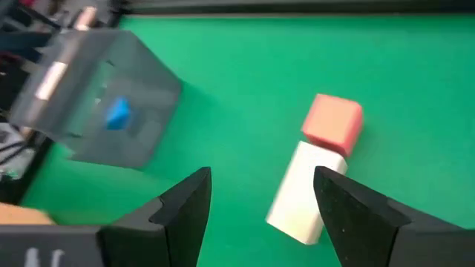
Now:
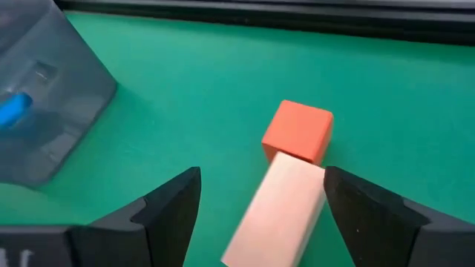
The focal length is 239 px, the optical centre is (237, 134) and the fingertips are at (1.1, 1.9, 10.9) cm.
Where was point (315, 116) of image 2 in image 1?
[345, 108]
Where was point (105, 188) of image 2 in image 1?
[186, 168]
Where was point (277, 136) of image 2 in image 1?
[313, 126]
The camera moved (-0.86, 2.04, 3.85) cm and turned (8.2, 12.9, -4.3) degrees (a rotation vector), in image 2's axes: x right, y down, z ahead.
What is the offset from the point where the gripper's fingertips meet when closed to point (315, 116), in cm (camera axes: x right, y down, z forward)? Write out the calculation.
Same point in image 1: (345, 108)
Lens distortion: small
Corrected for the turn = (345, 108) rotated by (-8.2, -12.9, 4.3) degrees = (285, 149)
Parallax in y = 149 - 116 = 33 px
Pixels from centre = 149 - 134 = 15 px
Depth = (focal length × move down - pixels from centre × move ahead) / parallax = (239 × 2.04 - 15 × 3.85) / 33 = (487.56 - 57.75) / 33 = 429.81 / 33 = 13.0 cm
Right of the camera = (x - centre x) × depth / focal length = (315 - 237) × 13.0 / 239 = 4.2 cm
Down from the camera = (y - centre y) × depth / focal length = (116 - 134) × 13.0 / 239 = -1.0 cm
Offset = (right, down, depth) - fingertips = (4.2, -1.0, 13.0) - (1.1, 1.9, 10.9) = (3.1, -2.9, 2.1) cm
Between the fingers? no
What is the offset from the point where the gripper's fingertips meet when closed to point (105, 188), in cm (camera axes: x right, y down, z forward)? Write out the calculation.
Same point in image 1: (186, 168)
Lens distortion: small
Corrected for the turn = (186, 168) rotated by (-8.2, -12.9, 4.3) degrees = (119, 202)
Parallax in x = 119 - 105 = 14 px
Pixels from centre = 119 - 237 = -118 px
Depth = (focal length × move right - pixels from centre × move ahead) / parallax = (239 × (-0.86) - (-118) × 3.85) / 14 = (-205.54 - (-454.3)) / 14 = 248.76 / 14 = 17.8 cm
Right of the camera ≈ -10.0 cm
Down from the camera ≈ 4.1 cm
Offset = (right, down, depth) - fingertips = (-10.0, 4.1, 17.8) - (1.1, 1.9, 10.9) = (-11.1, 2.2, 6.9) cm
Between the fingers? no
